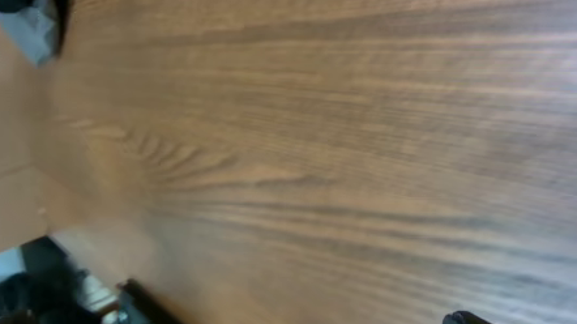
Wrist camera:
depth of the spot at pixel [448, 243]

0.218 m.

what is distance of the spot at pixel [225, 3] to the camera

0.294 m.

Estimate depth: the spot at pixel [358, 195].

0.249 m.

